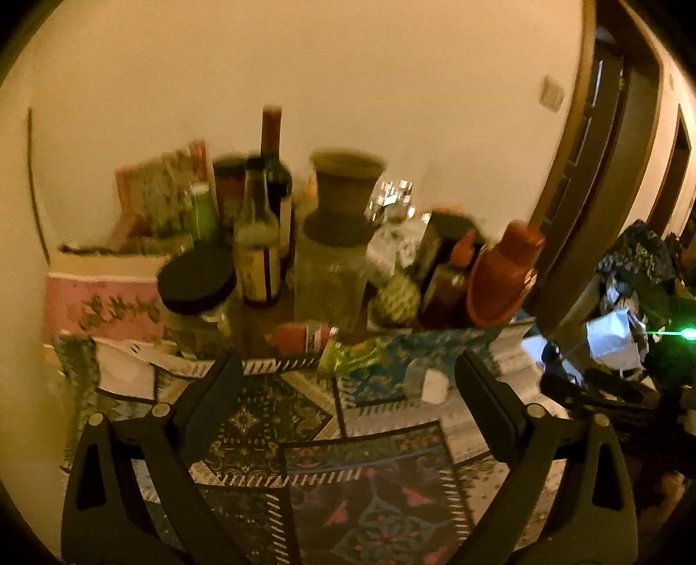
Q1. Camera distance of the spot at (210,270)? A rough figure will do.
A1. 245 mm, roughly.

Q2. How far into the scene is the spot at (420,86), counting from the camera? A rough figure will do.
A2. Roughly 401 mm from the viewpoint.

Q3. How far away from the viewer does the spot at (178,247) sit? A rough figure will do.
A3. 345 mm from the camera.

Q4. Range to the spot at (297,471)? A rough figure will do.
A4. 231 mm, roughly.

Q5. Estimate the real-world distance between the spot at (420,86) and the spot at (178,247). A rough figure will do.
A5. Close to 514 mm.

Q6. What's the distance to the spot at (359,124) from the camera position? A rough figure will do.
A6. About 439 mm from the camera.

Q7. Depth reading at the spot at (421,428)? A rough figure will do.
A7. About 288 mm.

